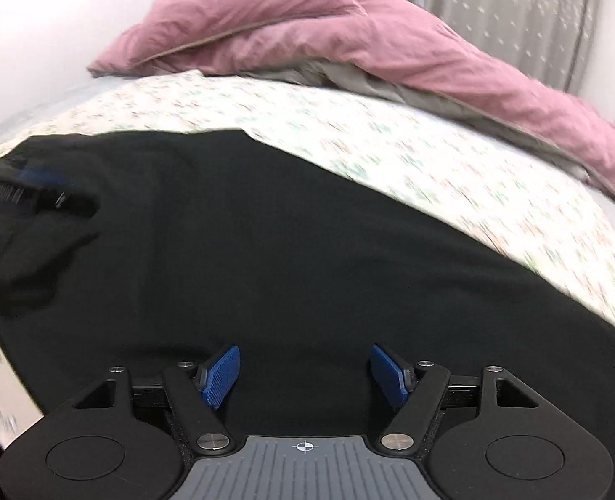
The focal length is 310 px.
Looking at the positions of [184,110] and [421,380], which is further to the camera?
[184,110]

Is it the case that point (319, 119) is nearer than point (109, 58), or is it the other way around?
point (319, 119)

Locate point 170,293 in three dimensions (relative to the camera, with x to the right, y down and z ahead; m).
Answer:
(-0.076, 0.023, 0.161)

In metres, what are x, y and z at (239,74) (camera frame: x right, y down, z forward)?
(-0.166, -0.438, 0.679)

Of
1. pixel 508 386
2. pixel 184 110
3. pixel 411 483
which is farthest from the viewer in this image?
pixel 184 110

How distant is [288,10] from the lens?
0.606m

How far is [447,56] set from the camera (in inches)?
24.14

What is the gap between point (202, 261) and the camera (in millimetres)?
178

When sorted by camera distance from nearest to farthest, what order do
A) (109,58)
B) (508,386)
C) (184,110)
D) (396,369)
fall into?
(508,386), (396,369), (184,110), (109,58)

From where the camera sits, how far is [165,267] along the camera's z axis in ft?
0.567

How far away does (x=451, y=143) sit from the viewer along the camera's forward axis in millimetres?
533

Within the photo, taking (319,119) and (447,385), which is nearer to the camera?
(447,385)

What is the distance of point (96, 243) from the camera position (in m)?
0.176

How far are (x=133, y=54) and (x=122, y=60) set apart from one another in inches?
2.64

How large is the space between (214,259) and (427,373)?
13.6cm

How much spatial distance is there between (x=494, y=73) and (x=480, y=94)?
0.397ft

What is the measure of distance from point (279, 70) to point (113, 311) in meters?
0.679

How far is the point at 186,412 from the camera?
6.3 cm

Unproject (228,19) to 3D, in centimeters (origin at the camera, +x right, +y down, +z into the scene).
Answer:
(-19.8, -58.3, 61.2)

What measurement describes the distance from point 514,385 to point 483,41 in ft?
7.673

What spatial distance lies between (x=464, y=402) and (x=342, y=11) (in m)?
0.858

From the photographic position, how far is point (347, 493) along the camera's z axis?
0.040m

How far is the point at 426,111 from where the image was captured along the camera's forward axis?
2.114 feet
